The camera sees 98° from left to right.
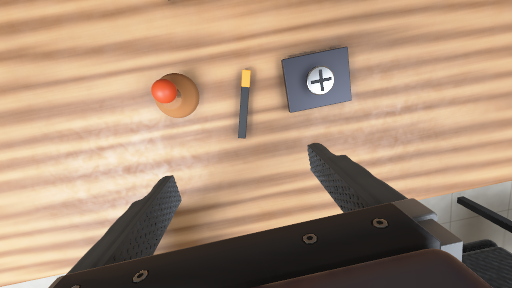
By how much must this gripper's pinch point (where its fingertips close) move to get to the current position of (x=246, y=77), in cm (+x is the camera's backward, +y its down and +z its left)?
(-35.1, -18.4, 1.2)

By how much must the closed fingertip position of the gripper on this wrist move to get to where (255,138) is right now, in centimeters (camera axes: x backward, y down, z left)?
(-41.6, -3.9, -0.9)

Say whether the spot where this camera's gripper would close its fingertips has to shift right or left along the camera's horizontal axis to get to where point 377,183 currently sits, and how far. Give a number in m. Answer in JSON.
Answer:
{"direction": "right", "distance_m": 0.067}

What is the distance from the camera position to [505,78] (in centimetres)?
60.0

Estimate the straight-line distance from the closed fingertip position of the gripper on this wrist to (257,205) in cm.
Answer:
49.6

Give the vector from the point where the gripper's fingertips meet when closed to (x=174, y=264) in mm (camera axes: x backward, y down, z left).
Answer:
(118, 12, 14)

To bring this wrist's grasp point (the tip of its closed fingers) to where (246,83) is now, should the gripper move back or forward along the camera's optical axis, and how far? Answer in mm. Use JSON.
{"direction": "forward", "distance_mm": 355}

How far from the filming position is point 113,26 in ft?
1.670

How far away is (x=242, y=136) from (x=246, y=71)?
0.160 m

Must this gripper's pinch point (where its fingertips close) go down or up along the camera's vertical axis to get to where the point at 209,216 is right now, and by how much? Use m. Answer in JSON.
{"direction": "down", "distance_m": 0.189}

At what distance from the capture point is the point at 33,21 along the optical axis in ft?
1.629

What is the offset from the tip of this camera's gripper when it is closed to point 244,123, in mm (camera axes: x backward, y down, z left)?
(-381, -76, 19)

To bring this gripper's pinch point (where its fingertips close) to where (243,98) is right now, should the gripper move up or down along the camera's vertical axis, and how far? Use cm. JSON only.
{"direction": "up", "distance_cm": 13.6}

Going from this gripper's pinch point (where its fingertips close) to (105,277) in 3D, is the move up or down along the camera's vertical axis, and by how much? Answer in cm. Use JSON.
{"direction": "down", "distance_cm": 1.7}

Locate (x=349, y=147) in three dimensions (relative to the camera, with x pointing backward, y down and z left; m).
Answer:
(-0.624, 0.010, -0.263)

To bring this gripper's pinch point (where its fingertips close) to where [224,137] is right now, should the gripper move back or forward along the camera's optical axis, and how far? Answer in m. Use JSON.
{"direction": "forward", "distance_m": 0.410}

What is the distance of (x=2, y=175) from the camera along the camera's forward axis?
1.913 feet

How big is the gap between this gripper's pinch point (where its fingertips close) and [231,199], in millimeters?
483
